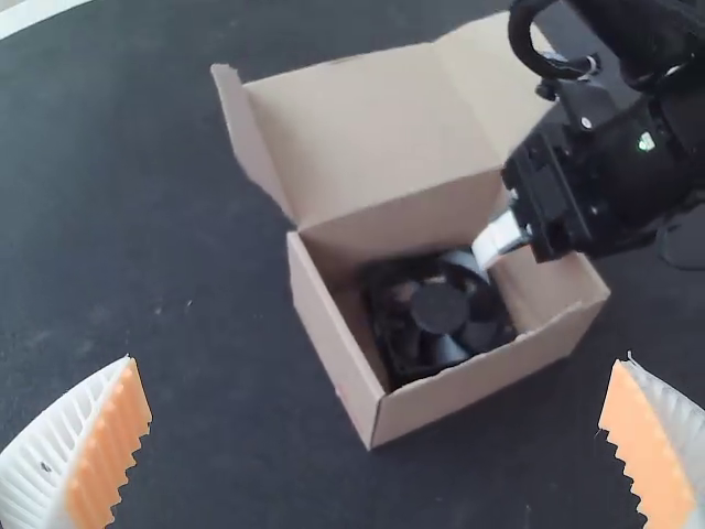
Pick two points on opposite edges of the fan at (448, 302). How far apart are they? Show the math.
Real span ≈ 9.3 cm
Edge pixels: (372, 330), (494, 286)
Apparent span = √((494 - 372)² + (330 - 286)²) = 130 px
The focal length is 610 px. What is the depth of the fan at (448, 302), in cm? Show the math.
Depth = focal length · real span / apparent span = 610 · 9.3 / 130 = 43.6 cm
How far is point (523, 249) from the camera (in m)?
0.446
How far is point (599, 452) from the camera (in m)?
0.407
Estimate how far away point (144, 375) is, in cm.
41.3
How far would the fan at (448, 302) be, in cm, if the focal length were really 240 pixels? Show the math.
Depth = focal length · real span / apparent span = 240 · 9.3 / 130 = 17.2 cm
